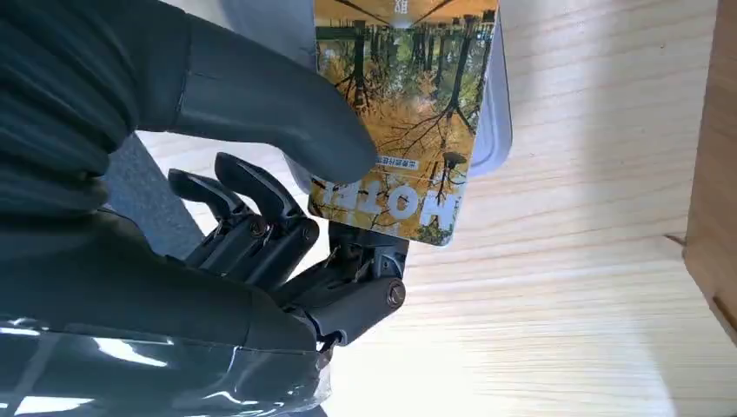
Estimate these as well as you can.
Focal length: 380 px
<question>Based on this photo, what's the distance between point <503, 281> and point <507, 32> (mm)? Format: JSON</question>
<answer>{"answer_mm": 128}</answer>
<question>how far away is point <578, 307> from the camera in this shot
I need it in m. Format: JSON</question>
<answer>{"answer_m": 0.207}</answer>
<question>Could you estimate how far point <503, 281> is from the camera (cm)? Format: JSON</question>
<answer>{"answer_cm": 20.7}</answer>
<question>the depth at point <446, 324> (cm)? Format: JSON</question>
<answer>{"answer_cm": 23.9}</answer>
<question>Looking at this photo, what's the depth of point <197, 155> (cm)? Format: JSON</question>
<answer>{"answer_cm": 19.8}</answer>
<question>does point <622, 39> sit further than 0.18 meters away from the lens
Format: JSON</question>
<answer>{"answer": false}</answer>
